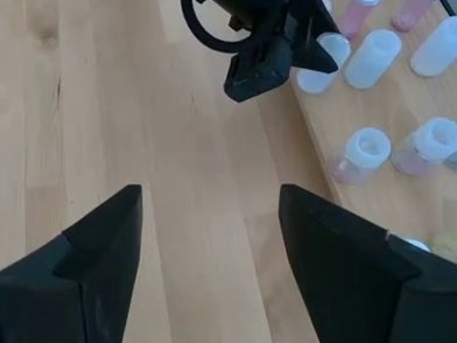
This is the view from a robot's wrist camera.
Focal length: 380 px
If the gripper travels 120 millimeters the way it's pointing, do its fingertips pass the point level with the small white-capped bottle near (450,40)?
1. Yes
2. No
2
Considering only the image, should the small white-capped bottle be slid left or right to align with the gripper?
1. left
2. right
1
